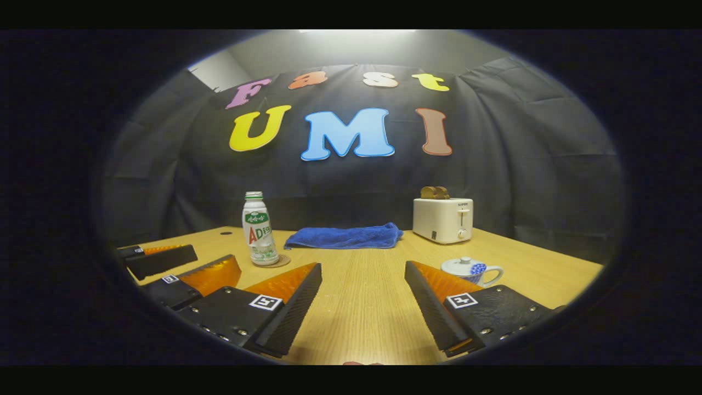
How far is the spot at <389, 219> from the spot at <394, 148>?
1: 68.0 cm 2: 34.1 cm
2
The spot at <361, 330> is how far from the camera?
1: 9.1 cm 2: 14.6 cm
2
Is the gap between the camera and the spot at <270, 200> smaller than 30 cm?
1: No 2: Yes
1
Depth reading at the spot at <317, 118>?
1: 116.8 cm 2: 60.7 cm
2
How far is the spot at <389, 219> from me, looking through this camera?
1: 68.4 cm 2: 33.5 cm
1
